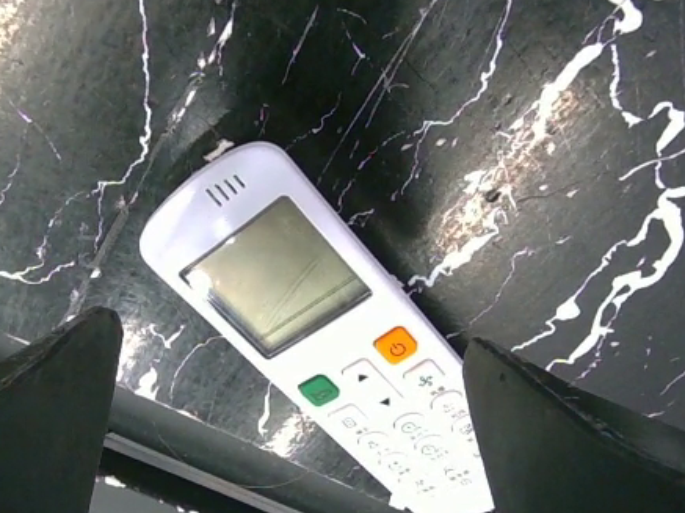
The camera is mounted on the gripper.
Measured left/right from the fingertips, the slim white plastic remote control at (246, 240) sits 1.0 cm to the left.
